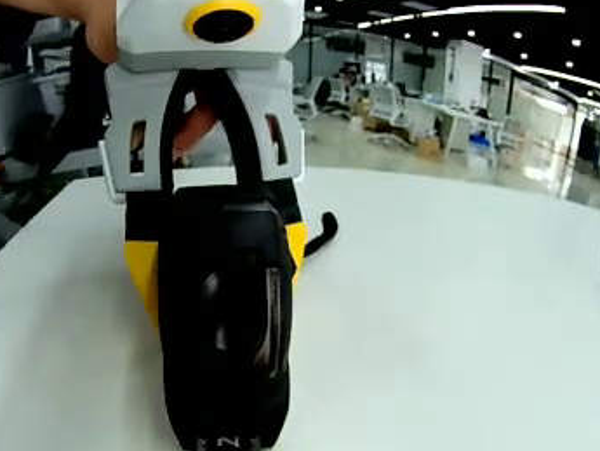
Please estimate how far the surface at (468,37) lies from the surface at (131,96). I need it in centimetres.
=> 625 cm
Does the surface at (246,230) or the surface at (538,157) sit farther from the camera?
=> the surface at (538,157)
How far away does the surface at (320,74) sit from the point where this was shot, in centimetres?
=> 555 cm
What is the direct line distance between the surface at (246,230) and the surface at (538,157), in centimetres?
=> 546 cm
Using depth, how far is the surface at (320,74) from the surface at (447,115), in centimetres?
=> 218 cm
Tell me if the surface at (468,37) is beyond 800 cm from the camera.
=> no
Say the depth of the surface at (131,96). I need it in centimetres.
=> 15 cm
